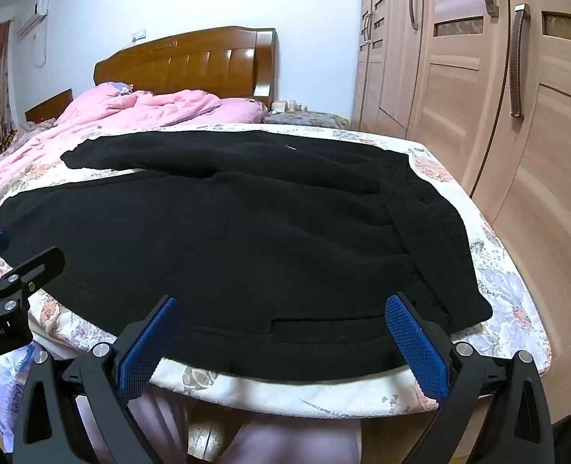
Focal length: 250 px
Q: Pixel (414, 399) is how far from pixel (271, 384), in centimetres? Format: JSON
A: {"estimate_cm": 10.5}
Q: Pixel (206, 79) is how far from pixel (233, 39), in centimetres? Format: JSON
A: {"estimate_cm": 35.4}
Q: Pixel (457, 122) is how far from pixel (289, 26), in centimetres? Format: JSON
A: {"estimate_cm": 158.4}
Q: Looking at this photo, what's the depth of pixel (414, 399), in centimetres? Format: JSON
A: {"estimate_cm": 13.3}
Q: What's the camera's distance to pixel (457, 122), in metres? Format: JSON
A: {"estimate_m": 0.384}
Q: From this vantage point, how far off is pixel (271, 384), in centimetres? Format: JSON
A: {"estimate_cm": 14.6}
